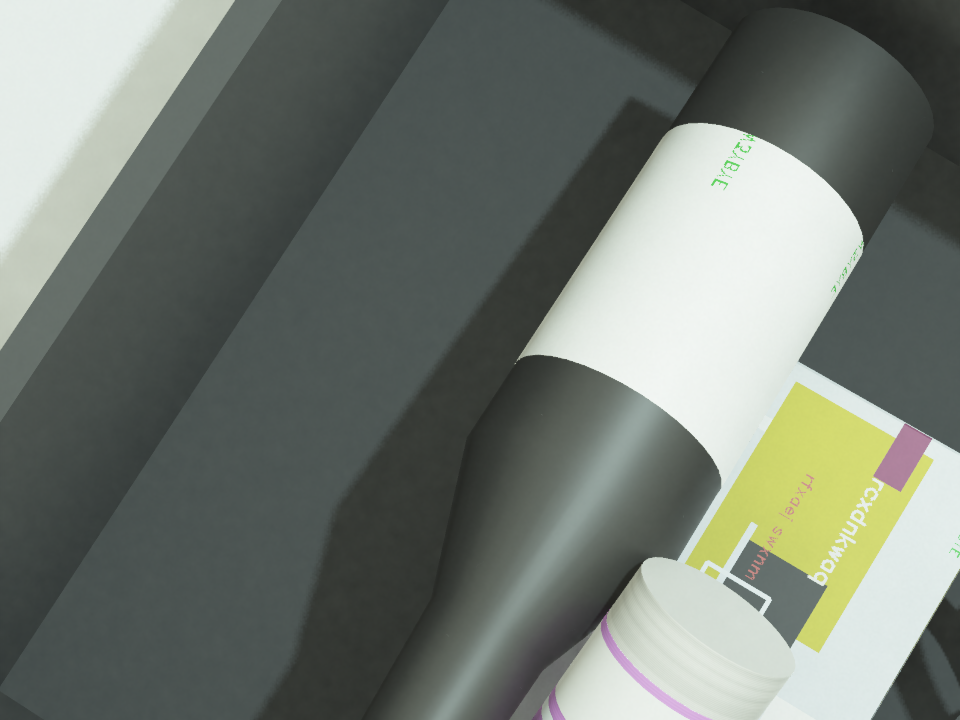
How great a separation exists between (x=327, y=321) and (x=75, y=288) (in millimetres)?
174

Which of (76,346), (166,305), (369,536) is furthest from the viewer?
(369,536)

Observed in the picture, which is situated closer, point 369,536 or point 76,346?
point 76,346

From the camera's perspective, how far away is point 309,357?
66.4cm

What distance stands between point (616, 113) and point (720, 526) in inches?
5.80

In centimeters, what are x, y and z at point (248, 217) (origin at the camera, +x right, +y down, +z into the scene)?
(-6.2, -3.8, 60.0)

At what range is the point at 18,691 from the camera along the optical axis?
64.8 cm

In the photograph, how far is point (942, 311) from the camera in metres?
0.666

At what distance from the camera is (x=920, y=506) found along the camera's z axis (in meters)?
0.585

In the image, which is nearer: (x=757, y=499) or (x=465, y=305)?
(x=757, y=499)

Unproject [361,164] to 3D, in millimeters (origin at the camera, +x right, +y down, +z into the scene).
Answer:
(-36, -59, 673)

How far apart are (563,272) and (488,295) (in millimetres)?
23

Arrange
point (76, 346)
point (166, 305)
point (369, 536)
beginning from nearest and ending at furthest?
point (76, 346), point (166, 305), point (369, 536)

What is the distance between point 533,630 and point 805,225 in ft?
0.399

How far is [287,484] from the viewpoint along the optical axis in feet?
2.158

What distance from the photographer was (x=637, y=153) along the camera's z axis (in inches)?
26.53

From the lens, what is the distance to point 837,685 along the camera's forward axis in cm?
57.7

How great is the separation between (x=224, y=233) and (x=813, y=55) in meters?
0.158

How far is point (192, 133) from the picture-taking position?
0.503 m

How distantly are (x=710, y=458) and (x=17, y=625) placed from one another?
208mm

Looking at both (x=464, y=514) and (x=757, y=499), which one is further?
(x=757, y=499)

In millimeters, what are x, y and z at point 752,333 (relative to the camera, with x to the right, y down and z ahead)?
(66, -6, 545)

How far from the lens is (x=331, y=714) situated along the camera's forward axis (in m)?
0.647
